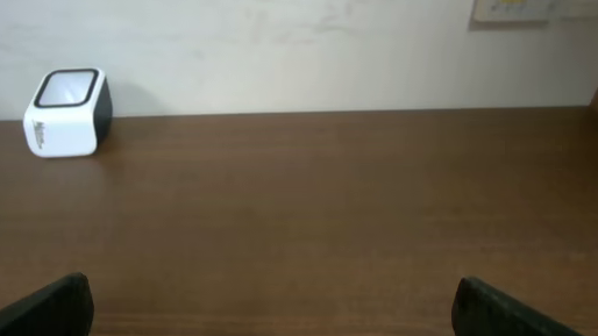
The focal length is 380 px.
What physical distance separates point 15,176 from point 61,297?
18.85 inches

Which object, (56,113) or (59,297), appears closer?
(59,297)

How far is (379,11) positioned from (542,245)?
0.388m

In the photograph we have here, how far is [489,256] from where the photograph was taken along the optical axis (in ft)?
1.166

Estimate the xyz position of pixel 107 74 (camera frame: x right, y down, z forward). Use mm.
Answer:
(-308, -150, 579)

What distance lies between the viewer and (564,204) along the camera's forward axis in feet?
1.414

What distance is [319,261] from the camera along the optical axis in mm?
342

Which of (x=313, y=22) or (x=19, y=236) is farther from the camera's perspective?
(x=313, y=22)

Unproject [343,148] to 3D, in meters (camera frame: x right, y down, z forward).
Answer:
(0.061, -0.028, 0.532)

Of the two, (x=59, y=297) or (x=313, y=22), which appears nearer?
(x=59, y=297)

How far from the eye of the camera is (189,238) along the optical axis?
362 mm

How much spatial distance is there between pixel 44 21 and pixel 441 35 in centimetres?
61.0

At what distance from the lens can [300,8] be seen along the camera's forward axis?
562 mm

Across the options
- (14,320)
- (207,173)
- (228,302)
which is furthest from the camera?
(207,173)

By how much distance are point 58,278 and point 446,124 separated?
552 mm

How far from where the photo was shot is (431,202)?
0.424m

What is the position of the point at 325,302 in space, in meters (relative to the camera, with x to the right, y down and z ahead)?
(0.020, 0.106, 0.303)

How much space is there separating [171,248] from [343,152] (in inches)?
10.42

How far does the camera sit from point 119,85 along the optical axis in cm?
59.0

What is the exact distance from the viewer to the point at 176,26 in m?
0.554

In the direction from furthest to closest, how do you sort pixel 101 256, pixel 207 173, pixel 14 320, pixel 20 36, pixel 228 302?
pixel 20 36
pixel 207 173
pixel 101 256
pixel 228 302
pixel 14 320

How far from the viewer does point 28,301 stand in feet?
0.236

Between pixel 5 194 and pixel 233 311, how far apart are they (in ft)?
1.065
